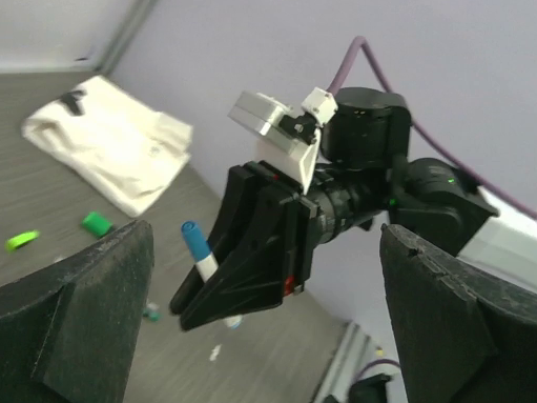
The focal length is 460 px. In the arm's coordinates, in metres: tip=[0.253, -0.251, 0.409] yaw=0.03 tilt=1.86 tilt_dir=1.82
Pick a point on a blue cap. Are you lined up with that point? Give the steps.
Blue cap: pixel (190, 232)
Going straight down, the gripper lands: below the image
Error right in the image ≈ 0.017 m
Error up in the image ≈ 0.146 m
Image right, in the arm's axes = (cos(yaw), sin(yaw)) = (cos(0.03), sin(0.03)) = (1.000, 0.030)
Image up, in the arm's axes = (-sin(yaw), cos(yaw)) = (-0.030, 1.000)
Move = error right × image right + error up × image up = 0.017 × (1.000, 0.030) + 0.146 × (-0.030, 1.000) = (0.013, 0.147) m
Target = tip + move = (0.253, -0.251) + (0.013, 0.147) = (0.266, -0.104) m
Length of the move = √(0.013² + 0.147²) = 0.148 m
Lined up (within 0.02 m)? 0.148 ≥ 0.02, so no
